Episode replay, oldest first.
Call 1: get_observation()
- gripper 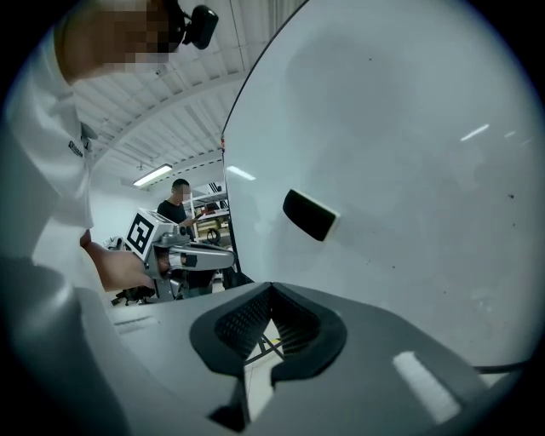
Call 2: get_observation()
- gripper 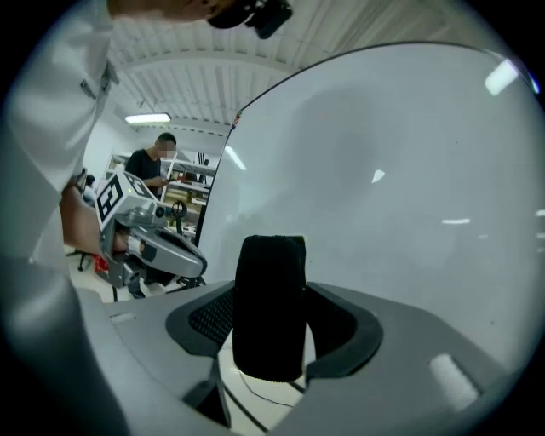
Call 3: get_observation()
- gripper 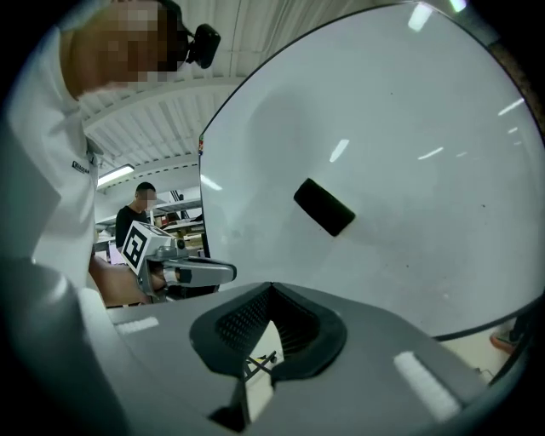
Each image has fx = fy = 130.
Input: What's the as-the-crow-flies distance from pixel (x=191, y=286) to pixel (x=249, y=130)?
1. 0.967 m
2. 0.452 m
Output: 2
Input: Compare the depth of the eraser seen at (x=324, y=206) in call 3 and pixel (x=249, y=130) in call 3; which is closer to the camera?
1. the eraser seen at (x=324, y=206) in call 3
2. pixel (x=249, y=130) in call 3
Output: 1
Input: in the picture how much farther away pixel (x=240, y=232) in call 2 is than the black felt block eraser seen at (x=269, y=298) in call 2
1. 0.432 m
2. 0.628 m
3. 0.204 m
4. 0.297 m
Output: 4
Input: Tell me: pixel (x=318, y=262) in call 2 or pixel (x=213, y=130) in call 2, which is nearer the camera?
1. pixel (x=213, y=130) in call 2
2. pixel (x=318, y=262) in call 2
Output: 2
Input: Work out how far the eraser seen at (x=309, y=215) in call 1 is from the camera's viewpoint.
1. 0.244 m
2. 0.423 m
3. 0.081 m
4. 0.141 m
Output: 1
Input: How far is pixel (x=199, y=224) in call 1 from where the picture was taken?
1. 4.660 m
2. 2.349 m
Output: 2
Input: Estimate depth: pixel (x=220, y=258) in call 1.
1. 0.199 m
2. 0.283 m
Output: 1
